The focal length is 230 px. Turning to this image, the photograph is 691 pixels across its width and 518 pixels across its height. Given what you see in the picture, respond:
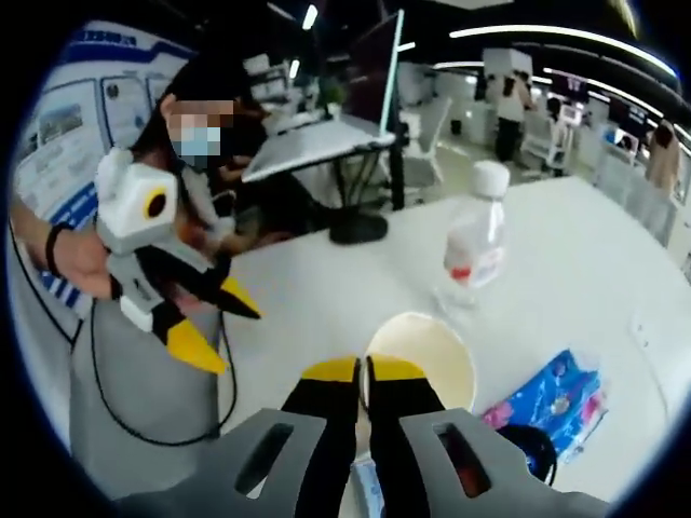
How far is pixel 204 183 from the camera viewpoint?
484 mm

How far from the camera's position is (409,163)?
53.17 inches

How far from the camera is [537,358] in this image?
178 millimetres

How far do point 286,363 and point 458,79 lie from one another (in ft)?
15.284

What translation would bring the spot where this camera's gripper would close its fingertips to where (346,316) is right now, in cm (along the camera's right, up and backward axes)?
(-2.3, -2.2, -14.3)

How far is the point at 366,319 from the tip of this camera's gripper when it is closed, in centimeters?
13.7

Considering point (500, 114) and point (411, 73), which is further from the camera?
point (411, 73)

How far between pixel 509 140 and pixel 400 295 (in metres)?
3.159

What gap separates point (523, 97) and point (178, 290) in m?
3.393

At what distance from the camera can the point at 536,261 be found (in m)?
0.288

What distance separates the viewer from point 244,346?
245 millimetres

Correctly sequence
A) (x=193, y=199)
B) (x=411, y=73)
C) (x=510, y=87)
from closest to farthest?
(x=193, y=199) → (x=510, y=87) → (x=411, y=73)

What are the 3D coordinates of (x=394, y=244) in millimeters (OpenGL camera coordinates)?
(62, 14, -365)

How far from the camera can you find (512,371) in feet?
0.584

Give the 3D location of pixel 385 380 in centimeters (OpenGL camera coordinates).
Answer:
(1.2, -5.0, -7.9)

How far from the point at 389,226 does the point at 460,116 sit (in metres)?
4.170

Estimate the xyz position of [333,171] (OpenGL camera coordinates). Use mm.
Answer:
(-166, 592, -1576)

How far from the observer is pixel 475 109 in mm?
2880

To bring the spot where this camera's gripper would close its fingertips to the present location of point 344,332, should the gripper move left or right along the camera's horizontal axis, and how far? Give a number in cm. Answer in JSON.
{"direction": "left", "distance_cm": 2.4}

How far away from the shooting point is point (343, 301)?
288 mm

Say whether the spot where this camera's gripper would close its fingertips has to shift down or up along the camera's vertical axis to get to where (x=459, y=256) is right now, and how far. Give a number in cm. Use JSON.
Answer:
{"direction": "up", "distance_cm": 5.2}

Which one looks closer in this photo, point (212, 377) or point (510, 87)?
point (212, 377)

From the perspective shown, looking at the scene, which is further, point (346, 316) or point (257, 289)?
point (257, 289)

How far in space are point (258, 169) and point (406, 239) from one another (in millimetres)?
268

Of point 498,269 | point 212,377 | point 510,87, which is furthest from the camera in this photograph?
point 510,87

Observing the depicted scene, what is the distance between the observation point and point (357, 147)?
33.9 cm

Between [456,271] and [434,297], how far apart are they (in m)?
0.082
